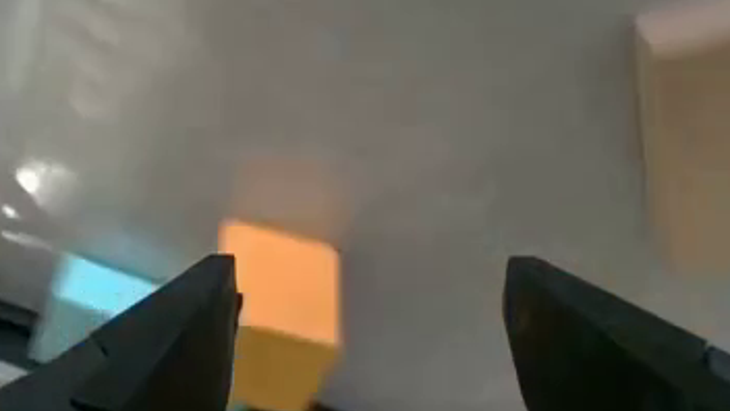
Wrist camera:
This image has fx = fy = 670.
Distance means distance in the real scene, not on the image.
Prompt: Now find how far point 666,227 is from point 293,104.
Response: About 89 millimeters apart.

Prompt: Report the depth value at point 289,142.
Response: About 150 millimeters.

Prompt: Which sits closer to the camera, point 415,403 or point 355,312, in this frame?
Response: Point 355,312, it seems.

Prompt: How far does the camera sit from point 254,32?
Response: About 132 millimeters.

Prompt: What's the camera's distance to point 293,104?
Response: 143 millimeters, roughly.

